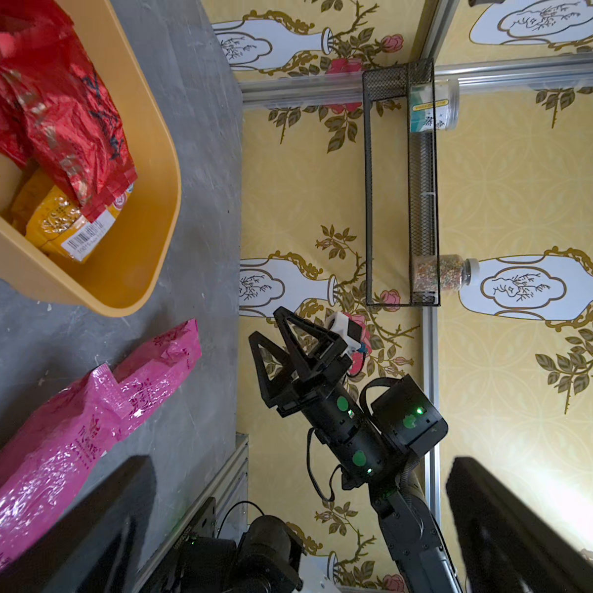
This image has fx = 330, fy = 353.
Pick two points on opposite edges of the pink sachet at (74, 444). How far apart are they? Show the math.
Actual span ≈ 5.1 cm
Edges: (36, 410), (95, 463)
Span in pixels = √((95 − 36)² + (463 − 410)²) = 79 px
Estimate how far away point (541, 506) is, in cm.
66.7
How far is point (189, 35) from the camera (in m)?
0.477
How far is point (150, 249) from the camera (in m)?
0.275
